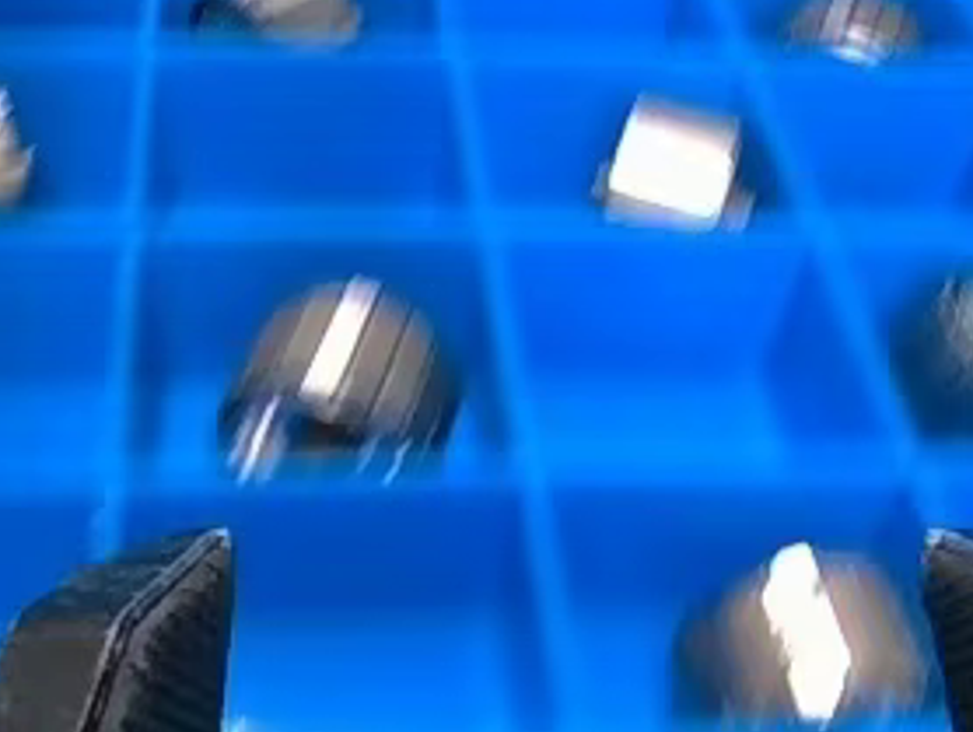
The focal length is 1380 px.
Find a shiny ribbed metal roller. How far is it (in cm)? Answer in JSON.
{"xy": [344, 383], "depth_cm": 19.4}
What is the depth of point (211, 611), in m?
0.095
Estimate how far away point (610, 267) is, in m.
0.212
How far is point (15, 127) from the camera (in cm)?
22.6
